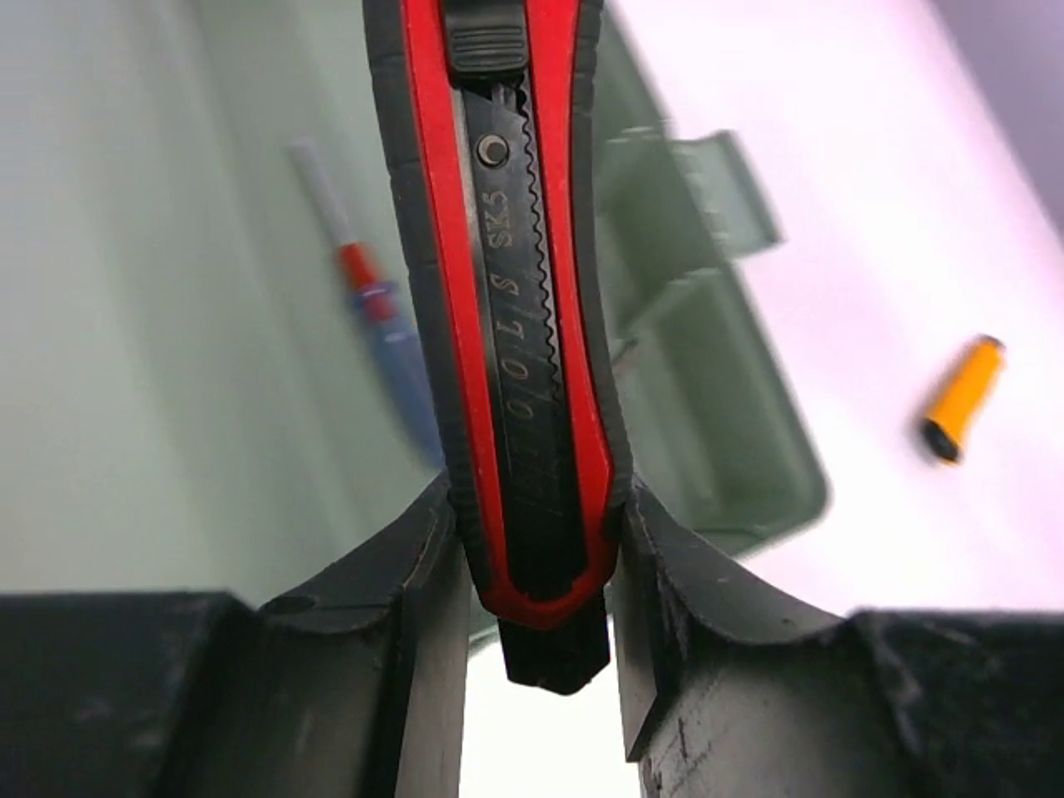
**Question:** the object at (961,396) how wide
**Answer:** approx. 3.5 cm

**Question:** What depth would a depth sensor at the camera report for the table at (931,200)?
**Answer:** approx. 60.3 cm

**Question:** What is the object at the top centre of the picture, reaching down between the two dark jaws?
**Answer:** It is a red and black utility knife.

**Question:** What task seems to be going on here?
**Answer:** Moving tools into or out of a box

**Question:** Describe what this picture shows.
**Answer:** A gripper holds a red and black utility knife above a green box with a blurry blue-handled tool in it, while a small orange and black object lies on the pale surface to the right.

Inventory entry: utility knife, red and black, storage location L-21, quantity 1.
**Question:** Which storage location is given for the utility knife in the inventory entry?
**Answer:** L-21

